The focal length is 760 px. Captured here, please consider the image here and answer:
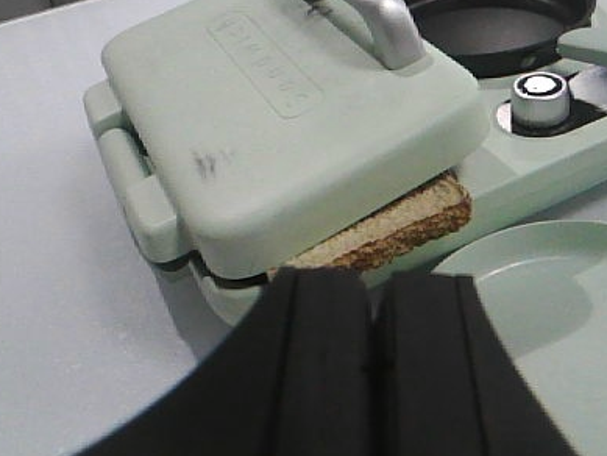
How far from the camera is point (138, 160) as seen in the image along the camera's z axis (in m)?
0.449

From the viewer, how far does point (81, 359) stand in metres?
0.447

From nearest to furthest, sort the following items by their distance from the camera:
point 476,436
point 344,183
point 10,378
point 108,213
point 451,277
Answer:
point 476,436
point 451,277
point 344,183
point 10,378
point 108,213

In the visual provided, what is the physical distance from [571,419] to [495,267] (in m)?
0.098

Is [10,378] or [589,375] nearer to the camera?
[589,375]

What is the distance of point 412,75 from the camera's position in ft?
1.288

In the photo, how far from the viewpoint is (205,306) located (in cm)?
45.9

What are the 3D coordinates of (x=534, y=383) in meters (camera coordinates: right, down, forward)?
(0.112, 0.075, 0.371)

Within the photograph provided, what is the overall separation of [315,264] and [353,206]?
33mm

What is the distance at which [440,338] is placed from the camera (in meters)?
0.098

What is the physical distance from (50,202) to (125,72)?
13.1cm

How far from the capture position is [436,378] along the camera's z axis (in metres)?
0.089

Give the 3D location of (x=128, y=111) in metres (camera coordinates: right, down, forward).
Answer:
(-0.104, -0.070, 0.469)

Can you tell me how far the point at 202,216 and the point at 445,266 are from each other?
0.135m

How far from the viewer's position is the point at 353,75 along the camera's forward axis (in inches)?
16.09

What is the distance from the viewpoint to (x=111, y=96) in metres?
0.494

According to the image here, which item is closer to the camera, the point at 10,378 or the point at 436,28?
the point at 10,378

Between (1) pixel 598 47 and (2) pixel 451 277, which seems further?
(1) pixel 598 47

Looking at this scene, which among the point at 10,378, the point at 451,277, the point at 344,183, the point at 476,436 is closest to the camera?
the point at 476,436

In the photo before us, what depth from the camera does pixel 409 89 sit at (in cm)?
38.5

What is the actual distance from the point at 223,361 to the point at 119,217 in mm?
467

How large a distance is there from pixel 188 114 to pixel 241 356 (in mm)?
354

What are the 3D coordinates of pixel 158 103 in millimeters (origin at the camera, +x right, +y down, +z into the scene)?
(-84, -72, 451)
